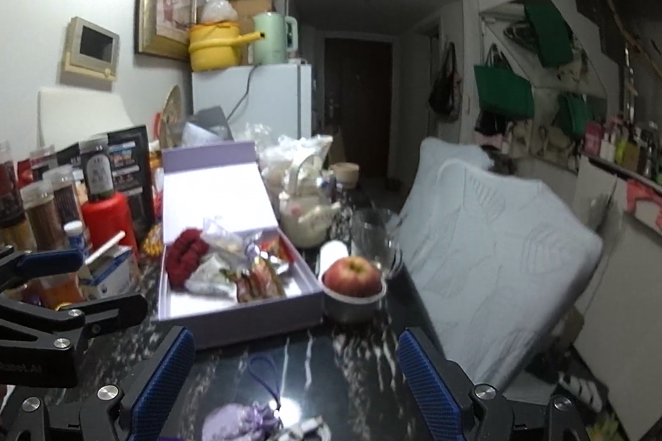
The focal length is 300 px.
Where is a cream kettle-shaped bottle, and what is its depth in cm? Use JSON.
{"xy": [279, 30], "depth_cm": 102.9}
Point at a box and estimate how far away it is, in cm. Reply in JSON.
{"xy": [108, 273], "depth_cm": 41.9}
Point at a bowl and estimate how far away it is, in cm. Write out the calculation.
Location: (347, 310)
Edge pixels: (324, 298), (381, 303)
Size in the image = √((381 − 324)² + (303 − 298)²) = 57 px
True size ≈ 8.1 cm
Distance = focal length × true size / size in the image = 300 × 8.1 / 57 = 42.6 cm
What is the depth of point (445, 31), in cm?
181.0
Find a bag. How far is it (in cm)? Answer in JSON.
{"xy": [505, 94], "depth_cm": 139.7}
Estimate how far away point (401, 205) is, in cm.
312.9
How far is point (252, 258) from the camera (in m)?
0.508
